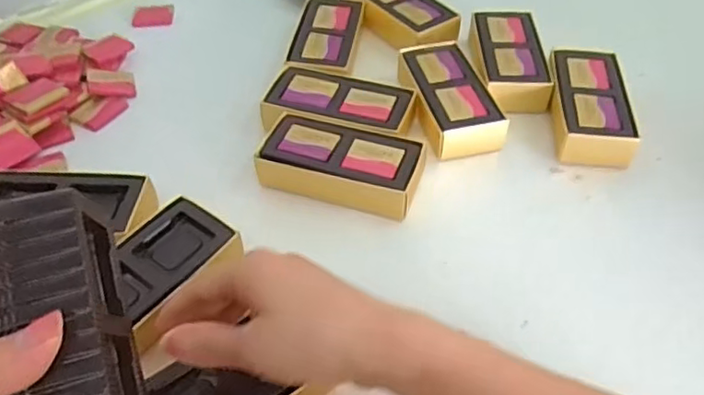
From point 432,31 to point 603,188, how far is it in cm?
20.8

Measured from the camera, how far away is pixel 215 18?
0.628 meters

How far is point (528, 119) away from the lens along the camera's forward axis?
507 millimetres

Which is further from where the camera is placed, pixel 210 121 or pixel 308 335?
pixel 210 121

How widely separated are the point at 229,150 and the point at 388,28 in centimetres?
22.3

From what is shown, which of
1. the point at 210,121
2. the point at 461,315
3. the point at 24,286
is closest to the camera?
the point at 24,286

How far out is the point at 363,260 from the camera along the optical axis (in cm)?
39.9

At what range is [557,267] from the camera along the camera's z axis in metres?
0.414

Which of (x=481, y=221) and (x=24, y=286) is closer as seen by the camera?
(x=24, y=286)

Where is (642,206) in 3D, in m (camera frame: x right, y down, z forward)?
(0.216, 0.007, 0.453)

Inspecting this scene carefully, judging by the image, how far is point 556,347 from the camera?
37.4 centimetres

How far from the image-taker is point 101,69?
558 millimetres

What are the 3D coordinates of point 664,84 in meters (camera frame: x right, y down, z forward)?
(0.279, -0.101, 0.541)

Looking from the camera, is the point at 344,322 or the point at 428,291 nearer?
the point at 344,322

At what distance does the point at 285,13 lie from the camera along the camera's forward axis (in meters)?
0.626

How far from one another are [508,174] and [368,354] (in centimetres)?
25.1

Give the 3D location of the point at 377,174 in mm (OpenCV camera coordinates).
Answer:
(18, -16, 433)

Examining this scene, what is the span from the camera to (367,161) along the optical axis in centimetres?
44.2

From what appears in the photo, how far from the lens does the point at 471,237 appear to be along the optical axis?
43.0cm

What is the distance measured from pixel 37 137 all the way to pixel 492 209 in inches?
14.32

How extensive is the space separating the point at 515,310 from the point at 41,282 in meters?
0.272

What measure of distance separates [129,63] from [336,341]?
407 mm

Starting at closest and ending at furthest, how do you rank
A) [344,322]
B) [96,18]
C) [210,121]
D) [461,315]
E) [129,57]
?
[344,322], [461,315], [210,121], [129,57], [96,18]
